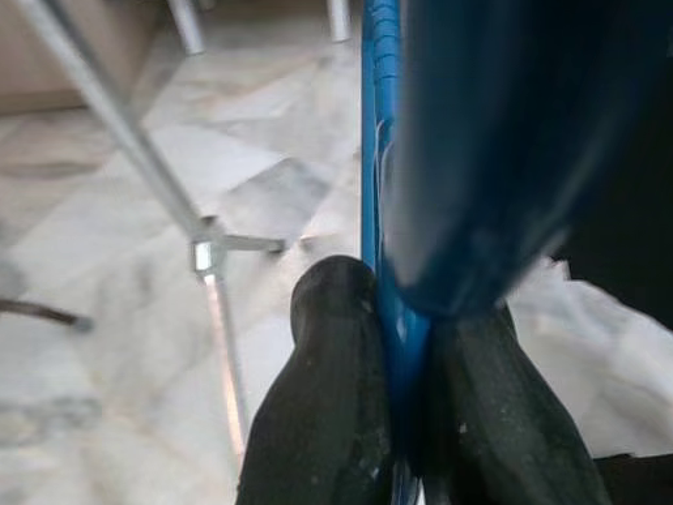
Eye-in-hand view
Prompt: Which has more distance from the camera: the spot at pixel x=116, y=352 or the spot at pixel x=225, y=195?
Response: The spot at pixel x=225, y=195.

Prompt: Estimate the distance between the camera and the spot at pixel x=495, y=377. In centimetres, please.
Response: 6.6 cm.

Prompt: From the camera, how far is the spot at pixel x=422, y=368 in centimetres?
Response: 7.4 cm.

